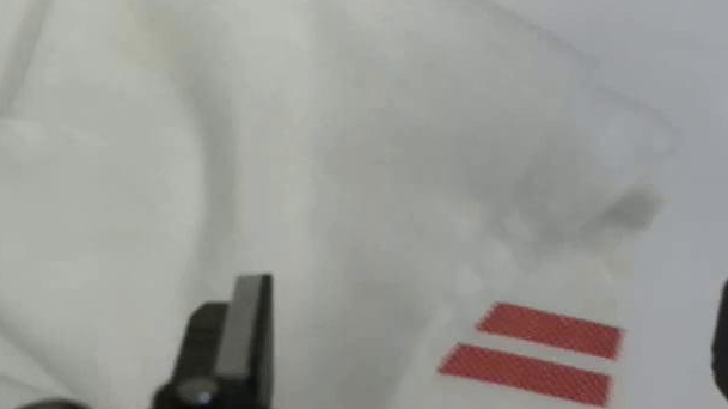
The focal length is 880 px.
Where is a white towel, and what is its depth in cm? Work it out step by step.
Location: (287, 115)
Edge pixels: (34, 46), (473, 321)
Size in pixels = √((473 − 34)² + (321 − 46)²) = 518 px
True size ≈ 16.0 cm
Depth = focal length × true size / size in pixels = 880 × 16.0 / 518 = 27.2 cm
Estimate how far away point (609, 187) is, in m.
0.262
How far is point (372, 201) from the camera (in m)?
0.267
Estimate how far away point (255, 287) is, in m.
0.153
